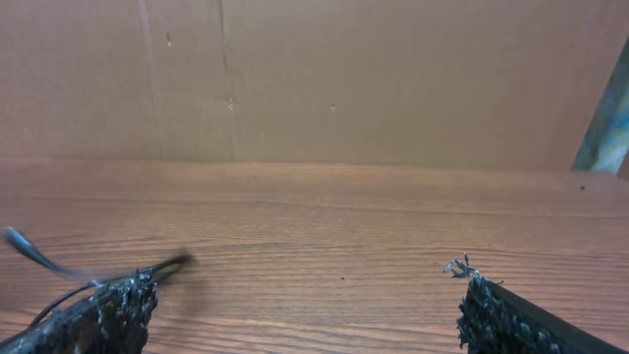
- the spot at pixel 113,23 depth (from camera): 22 inches
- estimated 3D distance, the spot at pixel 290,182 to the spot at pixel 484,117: 15 inches
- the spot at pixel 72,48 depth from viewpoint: 22 inches
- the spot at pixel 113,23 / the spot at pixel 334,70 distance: 16 inches
